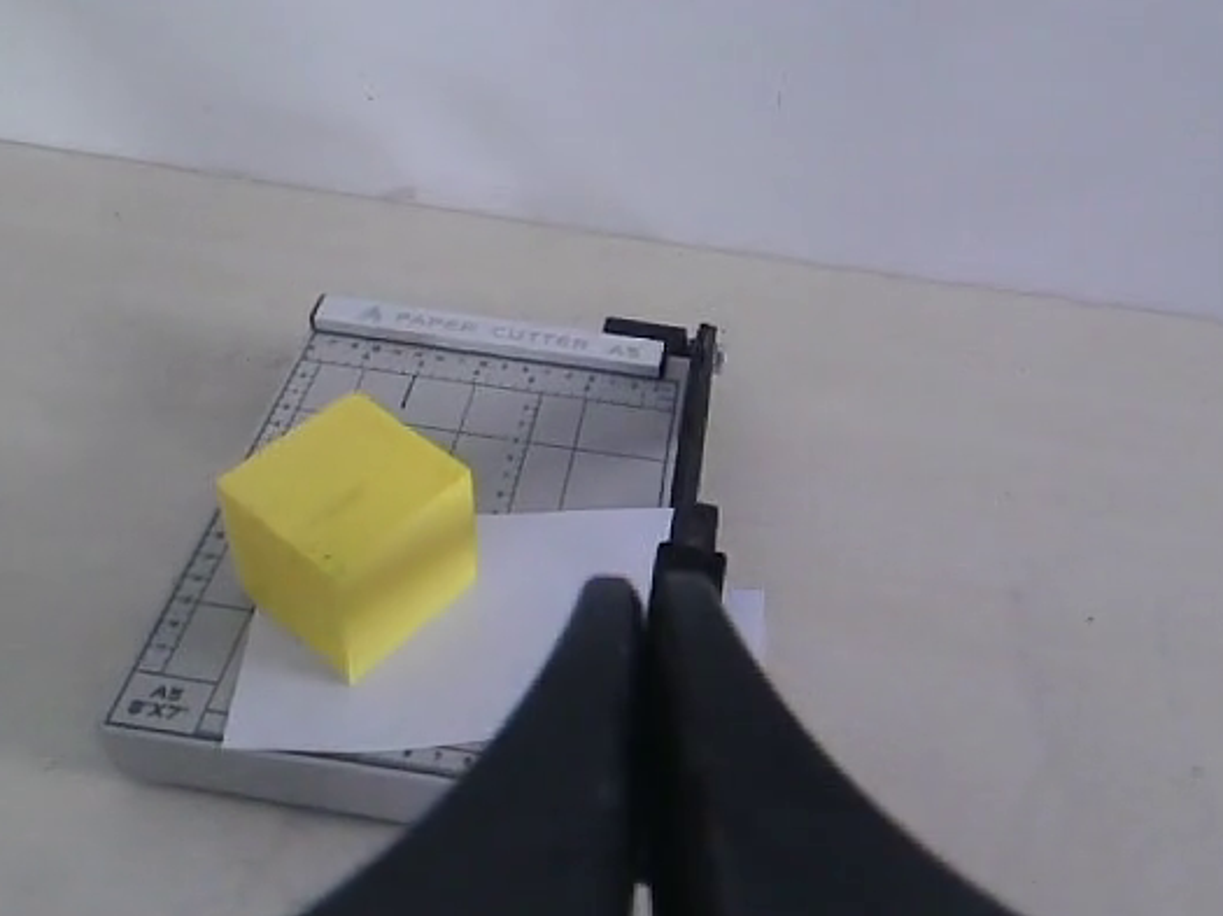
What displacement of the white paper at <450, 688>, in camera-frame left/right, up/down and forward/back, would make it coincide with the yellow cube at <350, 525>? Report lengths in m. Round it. left: 0.03 metres, up: 0.06 metres, back: 0.02 metres
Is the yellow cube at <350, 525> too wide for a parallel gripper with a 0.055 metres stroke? yes
